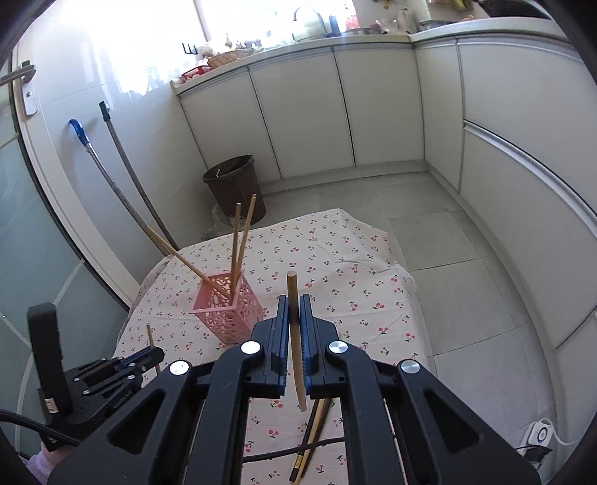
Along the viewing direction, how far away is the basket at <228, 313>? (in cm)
About 29.5 cm from the camera.
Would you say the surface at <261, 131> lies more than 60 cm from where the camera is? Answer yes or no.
yes
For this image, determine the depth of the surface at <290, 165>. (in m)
The surface at <290, 165> sits about 1.168 m away.
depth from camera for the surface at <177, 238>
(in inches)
Approximately 35.7 in.
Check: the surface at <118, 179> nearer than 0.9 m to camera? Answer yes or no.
yes
